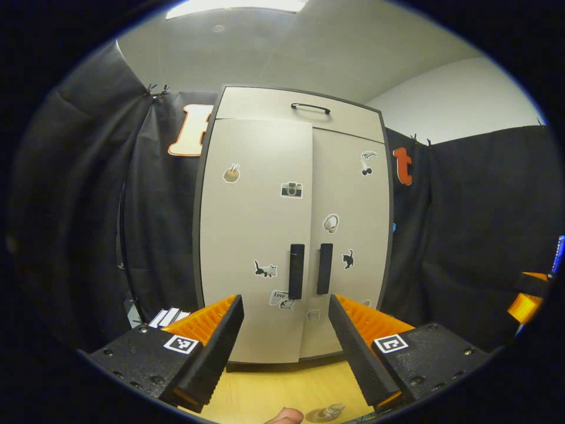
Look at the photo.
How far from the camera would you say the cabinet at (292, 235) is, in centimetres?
Roughly 41.9 cm.
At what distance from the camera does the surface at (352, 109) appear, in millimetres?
481 mm.
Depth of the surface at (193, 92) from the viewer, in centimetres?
The camera is 68.8 cm from the surface at (193, 92).
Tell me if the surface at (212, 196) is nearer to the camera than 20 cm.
no
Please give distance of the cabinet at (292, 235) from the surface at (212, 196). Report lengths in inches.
Roughly 8.1 in in a straight line.
